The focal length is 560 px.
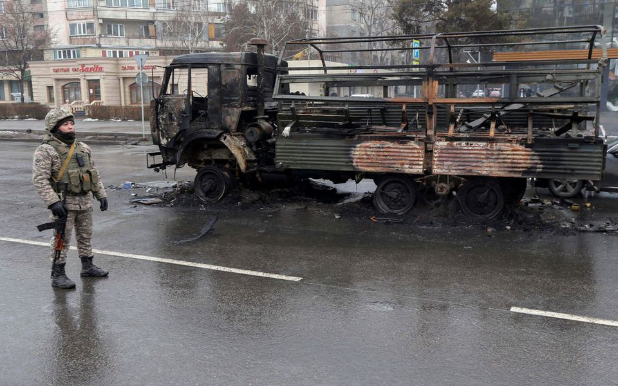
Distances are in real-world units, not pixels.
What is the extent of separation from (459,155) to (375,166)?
126 centimetres

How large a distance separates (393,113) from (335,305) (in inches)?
231

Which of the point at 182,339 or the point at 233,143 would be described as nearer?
the point at 182,339

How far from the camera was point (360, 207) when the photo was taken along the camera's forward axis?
9.28 metres

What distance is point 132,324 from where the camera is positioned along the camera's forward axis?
15.5ft

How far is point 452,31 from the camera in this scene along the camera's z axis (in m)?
25.8

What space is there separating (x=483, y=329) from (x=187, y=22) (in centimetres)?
5719

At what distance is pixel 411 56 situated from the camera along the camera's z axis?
3144 centimetres

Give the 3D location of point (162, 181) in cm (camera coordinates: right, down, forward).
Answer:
(-327, -27, 1242)

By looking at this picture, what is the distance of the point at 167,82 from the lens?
32.4 feet

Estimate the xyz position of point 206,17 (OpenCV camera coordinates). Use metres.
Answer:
(-11.13, -19.09, 60.41)

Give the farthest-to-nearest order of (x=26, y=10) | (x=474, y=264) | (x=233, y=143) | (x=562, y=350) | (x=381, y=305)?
(x=26, y=10)
(x=233, y=143)
(x=474, y=264)
(x=381, y=305)
(x=562, y=350)

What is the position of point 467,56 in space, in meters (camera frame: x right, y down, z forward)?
(10.33, -8.90, 36.41)

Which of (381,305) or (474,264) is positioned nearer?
(381,305)

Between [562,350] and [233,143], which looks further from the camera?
[233,143]

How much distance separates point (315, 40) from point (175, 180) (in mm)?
5163

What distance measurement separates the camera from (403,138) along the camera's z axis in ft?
27.6

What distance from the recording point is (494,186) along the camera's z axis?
8172 millimetres

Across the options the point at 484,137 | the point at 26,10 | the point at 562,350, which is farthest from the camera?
the point at 26,10

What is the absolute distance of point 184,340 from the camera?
4.42 meters

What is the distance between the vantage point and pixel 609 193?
10.4 meters

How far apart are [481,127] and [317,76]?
2.73m

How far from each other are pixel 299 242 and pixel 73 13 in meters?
68.6
